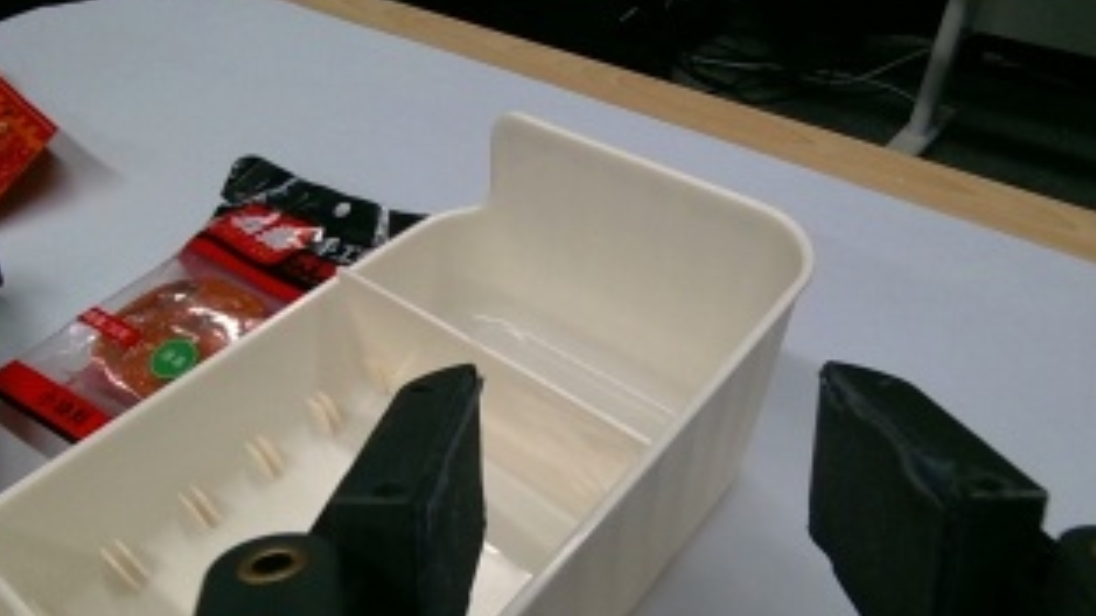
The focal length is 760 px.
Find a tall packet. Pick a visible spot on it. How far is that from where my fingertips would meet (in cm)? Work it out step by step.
Where the fingertips would meet: at (643, 412), depth ≈ 11.2 cm
Tall packet: at (288, 232), depth ≈ 33.8 cm
Ahead = object depth - fingertip depth = 33.8 - 11.2 = 22.6 cm
Right of the fingertips ≈ -14.0 cm
Down from the fingertips ≈ -6.6 cm
Straight-line distance = √(ahead² + right² + down²) = √(22.6² + (-14.0)² + (-6.6)²) = 27.4 cm
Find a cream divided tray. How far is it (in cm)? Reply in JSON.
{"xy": [607, 288], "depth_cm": 26.6}
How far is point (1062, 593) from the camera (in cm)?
6.3
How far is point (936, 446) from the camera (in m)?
0.076
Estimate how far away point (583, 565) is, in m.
0.148
